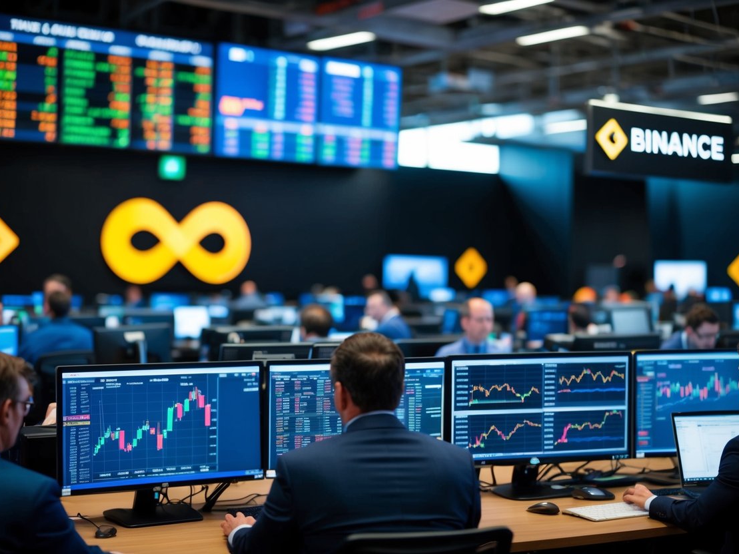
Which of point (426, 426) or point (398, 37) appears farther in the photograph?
point (398, 37)

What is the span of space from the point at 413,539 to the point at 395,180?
14605mm

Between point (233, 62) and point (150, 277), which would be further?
point (150, 277)

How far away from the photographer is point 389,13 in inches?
387

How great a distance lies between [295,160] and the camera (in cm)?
949

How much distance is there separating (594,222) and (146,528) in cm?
1746

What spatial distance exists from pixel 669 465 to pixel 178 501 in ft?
7.15

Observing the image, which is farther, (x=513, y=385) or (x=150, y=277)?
(x=150, y=277)

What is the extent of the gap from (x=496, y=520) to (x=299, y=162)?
23.1ft

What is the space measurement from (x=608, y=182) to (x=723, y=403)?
16412mm

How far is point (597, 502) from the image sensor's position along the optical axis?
3226 mm

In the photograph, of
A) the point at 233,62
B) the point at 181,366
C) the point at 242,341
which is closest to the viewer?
the point at 181,366

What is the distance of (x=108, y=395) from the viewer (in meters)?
2.76

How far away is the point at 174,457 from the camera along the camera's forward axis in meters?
2.85

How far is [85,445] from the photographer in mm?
2723

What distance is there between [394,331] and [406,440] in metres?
4.36

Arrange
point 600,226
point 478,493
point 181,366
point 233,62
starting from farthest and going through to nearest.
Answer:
point 600,226
point 233,62
point 181,366
point 478,493

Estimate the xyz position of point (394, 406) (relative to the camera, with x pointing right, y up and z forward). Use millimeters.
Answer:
(65, -340, 2255)

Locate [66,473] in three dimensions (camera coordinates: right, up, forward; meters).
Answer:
(-0.95, -0.62, 2.69)

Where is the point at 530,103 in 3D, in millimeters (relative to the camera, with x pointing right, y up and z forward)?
(2575, 2773, 13782)

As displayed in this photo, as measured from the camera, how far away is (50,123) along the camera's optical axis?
8190 mm

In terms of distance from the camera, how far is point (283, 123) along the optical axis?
9.37 m

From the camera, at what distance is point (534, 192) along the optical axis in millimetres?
18225
